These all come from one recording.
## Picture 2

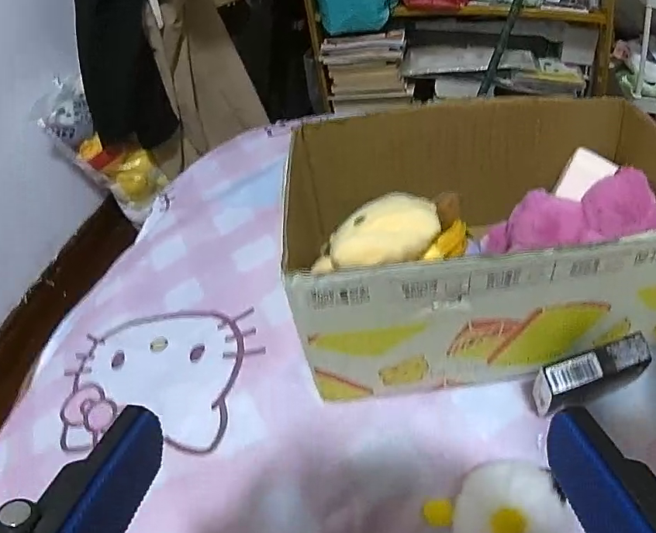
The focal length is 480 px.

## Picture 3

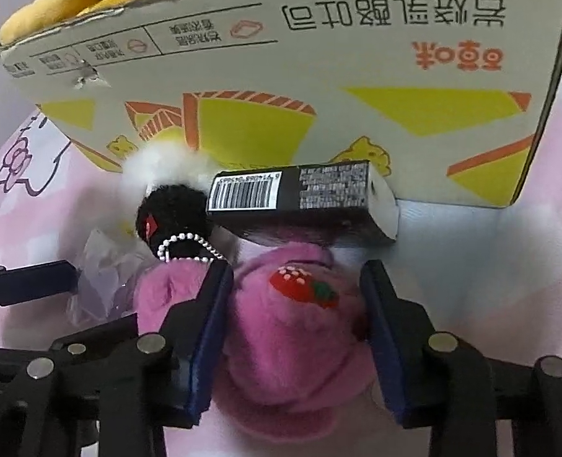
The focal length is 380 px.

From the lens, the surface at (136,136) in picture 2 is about 1016 millimeters away.
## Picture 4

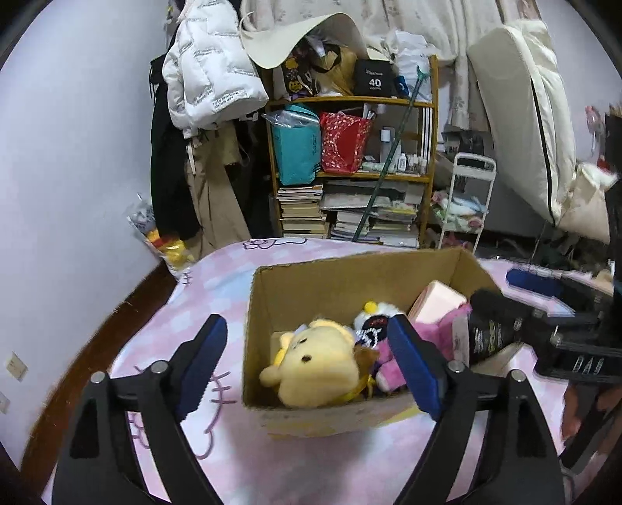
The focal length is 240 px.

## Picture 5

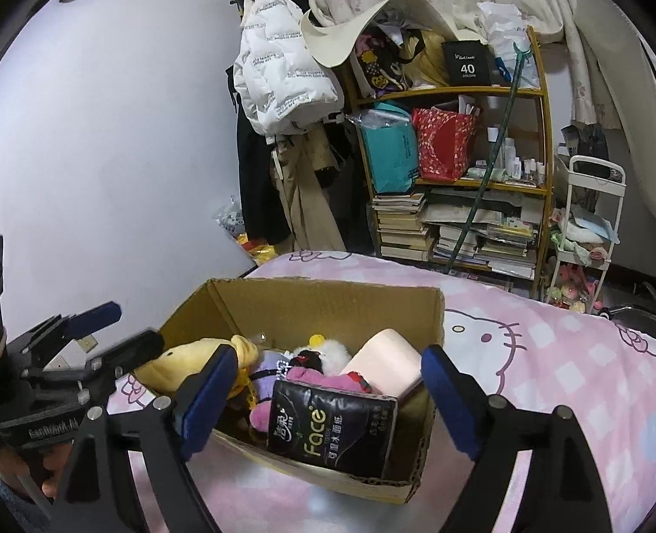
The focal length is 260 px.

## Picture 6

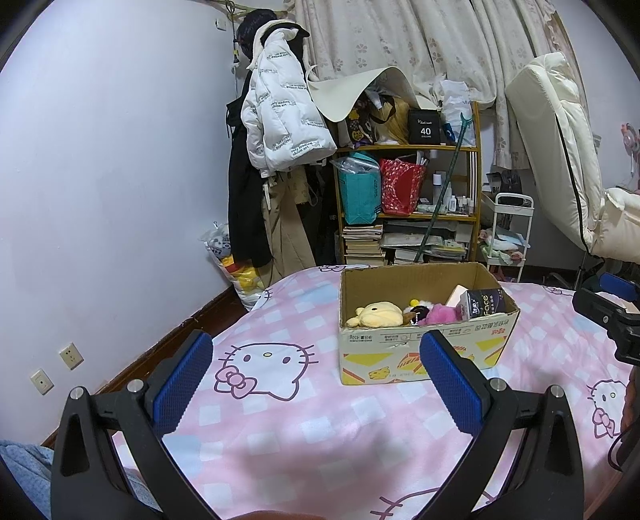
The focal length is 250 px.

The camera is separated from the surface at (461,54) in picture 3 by 83 millimeters.
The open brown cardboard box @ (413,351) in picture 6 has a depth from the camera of 269 millimeters.
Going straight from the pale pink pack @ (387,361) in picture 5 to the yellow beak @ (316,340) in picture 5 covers 90 millimeters.
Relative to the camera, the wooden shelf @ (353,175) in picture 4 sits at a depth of 944 millimeters.
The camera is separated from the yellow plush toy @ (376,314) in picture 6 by 269 millimeters.
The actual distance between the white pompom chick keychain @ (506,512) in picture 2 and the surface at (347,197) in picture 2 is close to 235 millimeters.
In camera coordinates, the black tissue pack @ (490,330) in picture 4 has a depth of 141 millimeters.
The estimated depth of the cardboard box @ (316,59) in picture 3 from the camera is 99 millimeters.
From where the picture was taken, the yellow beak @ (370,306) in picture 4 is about 269 millimeters away.
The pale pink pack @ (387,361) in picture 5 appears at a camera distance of 186 millimeters.
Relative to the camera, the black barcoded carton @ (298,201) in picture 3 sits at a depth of 127 millimeters.
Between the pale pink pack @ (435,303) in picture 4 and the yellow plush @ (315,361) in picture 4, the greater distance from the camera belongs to the pale pink pack.
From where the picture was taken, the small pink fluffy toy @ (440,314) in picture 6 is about 302 millimeters away.
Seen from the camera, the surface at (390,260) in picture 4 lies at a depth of 244 millimeters.
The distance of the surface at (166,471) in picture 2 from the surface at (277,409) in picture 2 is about 82 millimeters.
